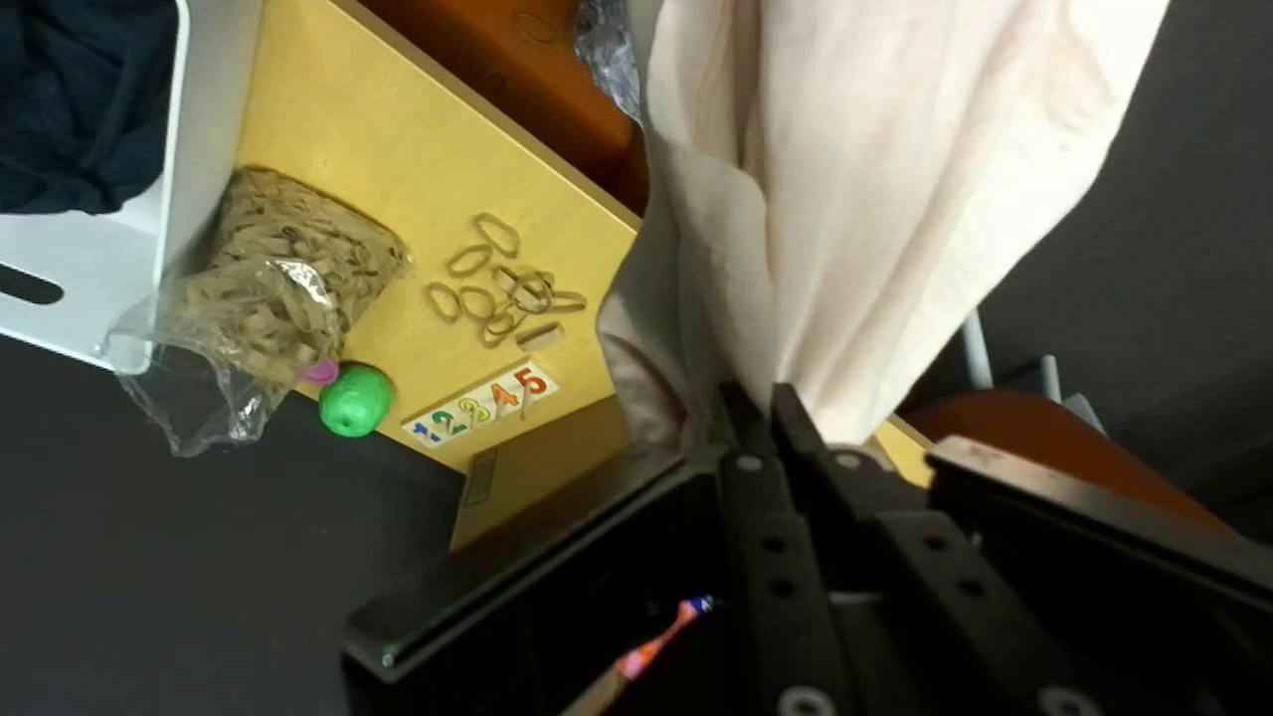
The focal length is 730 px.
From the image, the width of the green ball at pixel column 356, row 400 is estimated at 8.5 cm.
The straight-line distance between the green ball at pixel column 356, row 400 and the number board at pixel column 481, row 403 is 14.4 cm.
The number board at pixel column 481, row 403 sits 88.3 cm from the camera.
